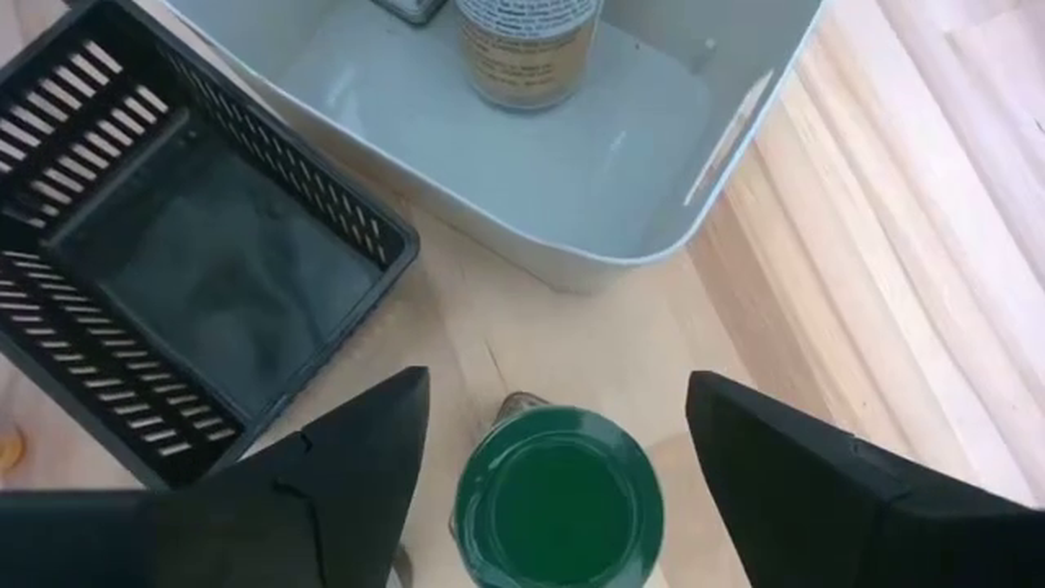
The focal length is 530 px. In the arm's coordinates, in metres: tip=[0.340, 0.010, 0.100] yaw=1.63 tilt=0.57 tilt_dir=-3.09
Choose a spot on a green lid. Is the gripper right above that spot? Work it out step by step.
Green lid: at (555, 500)
Where the gripper would land: (544, 399)
Gap right in the image ≈ -0.003 m
Gap up in the image ≈ -0.023 m
Image right, in the arm's axes = (cos(yaw), sin(yaw)) = (cos(1.63), sin(1.63)) = (-0.059, 0.998)
Image up, in the arm's axes = (-sin(yaw), cos(yaw)) = (-0.998, -0.059)
Move = gap right × image right + gap up × image up = -0.003 × (-0.059, 0.998) + (-0.023) × (-0.998, -0.059) = (0.023, -0.002) m
Target = tip + move = (0.340, 0.010) + (0.023, -0.002) = (0.363, 0.008) m
Distance to move = √(0.023² + (-0.002)²) = 0.023 m
Lined up (within 0.02 m)? 0.023 ≥ 0.02, so no
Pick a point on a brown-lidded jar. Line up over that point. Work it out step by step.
Brown-lidded jar: at (523, 40)
Where the gripper would land: (544, 399)
Gap right in the image ≈ -0.010 m
Gap up in the image ≈ 0.127 m
Image right, in the arm's axes = (cos(yaw), sin(yaw)) = (cos(1.63), sin(1.63)) = (-0.059, 0.998)
Image up, in the arm's axes = (-sin(yaw), cos(yaw)) = (-0.998, -0.059)
Move = gap right × image right + gap up × image up = -0.010 × (-0.059, 0.998) + 0.127 × (-0.998, -0.059) = (-0.126, -0.017) m
Target = tip + move = (0.340, 0.010) + (-0.126, -0.017) = (0.214, -0.007) m
Distance to move = √((-0.126)² + (-0.017)²) = 0.127 m
Lined up before moving (within 0.02 m)? 0.127 ≥ 0.02, so no
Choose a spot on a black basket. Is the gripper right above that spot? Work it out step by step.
Black basket: at (180, 280)
Where the gripper would land: (544, 399)
Gap right in the image ≈ -0.155 m
Gap up in the image ≈ 0.049 m
Image right, in the arm's axes = (cos(yaw), sin(yaw)) = (cos(1.63), sin(1.63)) = (-0.059, 0.998)
Image up, in the arm's axes = (-sin(yaw), cos(yaw)) = (-0.998, -0.059)
Move = gap right × image right + gap up × image up = -0.155 × (-0.059, 0.998) + 0.049 × (-0.998, -0.059) = (-0.040, -0.158) m
Target = tip + move = (0.340, 0.010) + (-0.040, -0.158) = (0.300, -0.148) m
Distance to move = √((-0.040)² + (-0.158)²) = 0.163 m
Lined up (within 0.02 m)? 0.163 ≥ 0.02, so no
